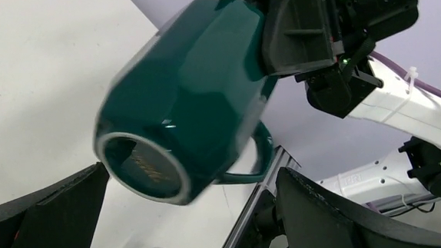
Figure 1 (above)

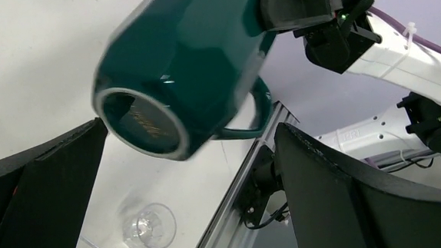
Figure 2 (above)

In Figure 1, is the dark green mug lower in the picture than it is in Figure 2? yes
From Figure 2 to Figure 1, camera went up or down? up
